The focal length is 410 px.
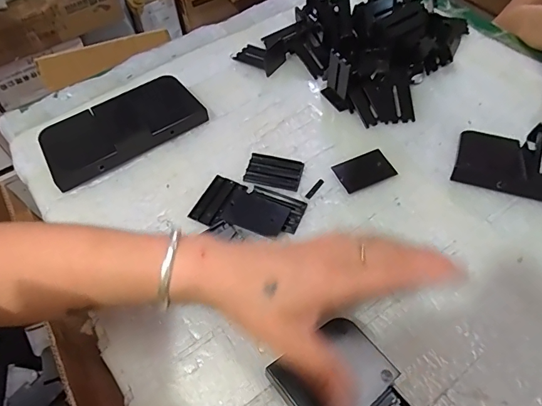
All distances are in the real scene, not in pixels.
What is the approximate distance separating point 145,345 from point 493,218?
32.6 centimetres

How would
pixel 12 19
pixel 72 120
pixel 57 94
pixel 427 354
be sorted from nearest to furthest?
pixel 427 354 < pixel 72 120 < pixel 57 94 < pixel 12 19

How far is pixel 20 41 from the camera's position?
132.5 cm

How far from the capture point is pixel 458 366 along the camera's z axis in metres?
0.308

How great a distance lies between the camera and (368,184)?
1.320 feet

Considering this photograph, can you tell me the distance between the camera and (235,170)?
1.353 feet

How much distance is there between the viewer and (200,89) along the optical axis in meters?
0.486

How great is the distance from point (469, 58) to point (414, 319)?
0.345m

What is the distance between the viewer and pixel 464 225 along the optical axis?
1.227 ft

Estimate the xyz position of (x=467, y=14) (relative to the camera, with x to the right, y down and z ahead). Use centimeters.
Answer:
(27.0, -25.9, 55.9)

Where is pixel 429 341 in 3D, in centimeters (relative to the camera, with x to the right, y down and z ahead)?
(12.4, 10.8, 31.9)

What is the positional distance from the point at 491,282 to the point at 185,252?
10.02 inches

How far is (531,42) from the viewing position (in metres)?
0.514

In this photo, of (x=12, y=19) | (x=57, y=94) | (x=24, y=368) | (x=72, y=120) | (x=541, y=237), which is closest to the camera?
(x=541, y=237)

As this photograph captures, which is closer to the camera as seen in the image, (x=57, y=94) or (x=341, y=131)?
(x=341, y=131)

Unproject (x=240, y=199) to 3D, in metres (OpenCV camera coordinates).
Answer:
(-0.029, -0.003, 0.391)

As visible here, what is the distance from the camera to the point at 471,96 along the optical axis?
0.465 m

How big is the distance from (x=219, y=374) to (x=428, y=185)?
25.9 centimetres

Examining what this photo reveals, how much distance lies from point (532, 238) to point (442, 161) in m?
0.107

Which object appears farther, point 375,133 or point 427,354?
point 375,133

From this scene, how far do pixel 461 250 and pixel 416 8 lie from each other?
0.257 m

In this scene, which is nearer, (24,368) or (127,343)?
(127,343)

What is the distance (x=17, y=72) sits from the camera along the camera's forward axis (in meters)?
1.392
